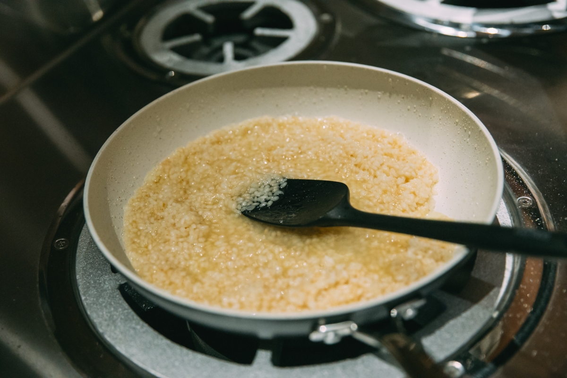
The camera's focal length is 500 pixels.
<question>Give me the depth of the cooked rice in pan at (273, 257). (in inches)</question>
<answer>12.1</answer>
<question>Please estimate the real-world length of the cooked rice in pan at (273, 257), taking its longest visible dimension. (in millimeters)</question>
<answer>201</answer>
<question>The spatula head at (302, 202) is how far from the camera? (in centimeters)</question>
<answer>32.7</answer>
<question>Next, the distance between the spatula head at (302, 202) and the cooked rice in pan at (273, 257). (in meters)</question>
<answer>0.043</answer>
